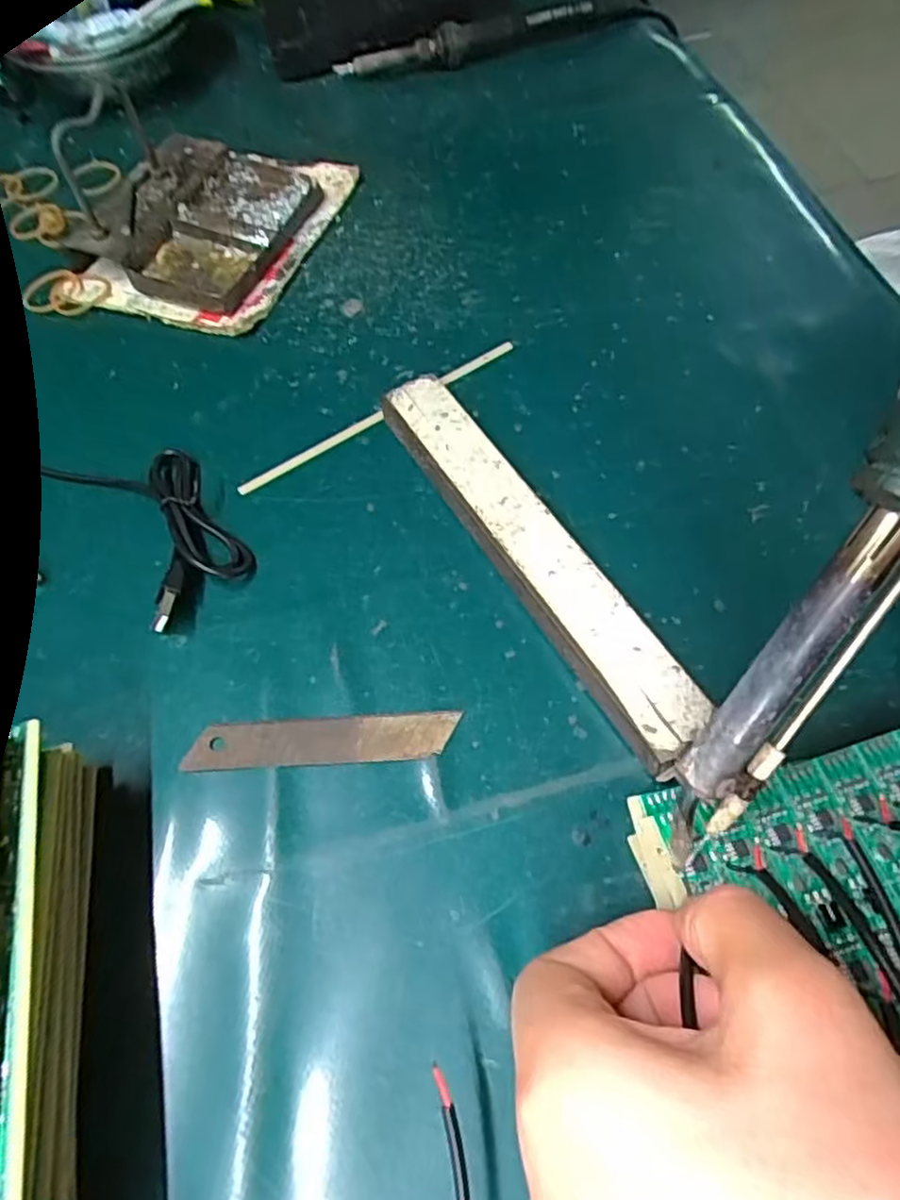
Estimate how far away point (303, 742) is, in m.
0.254
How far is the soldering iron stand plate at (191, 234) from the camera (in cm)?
39.7
